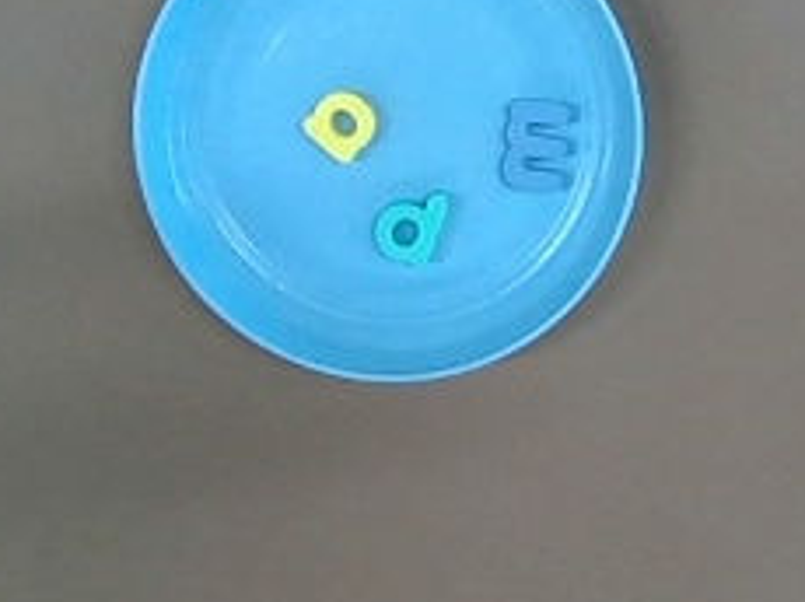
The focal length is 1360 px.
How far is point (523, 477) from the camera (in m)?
0.57
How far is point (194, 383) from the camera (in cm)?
56.6
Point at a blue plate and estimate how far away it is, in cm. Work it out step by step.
Location: (390, 103)
Opposite edges: (134, 129), (642, 129)
Apparent span = 642 − 134 = 508 px
Actual span ≈ 19.7 cm
Depth = focal length × actual span / apparent span = 1360 × 19.7 / 508 = 52.7 cm
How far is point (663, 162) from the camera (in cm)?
54.9
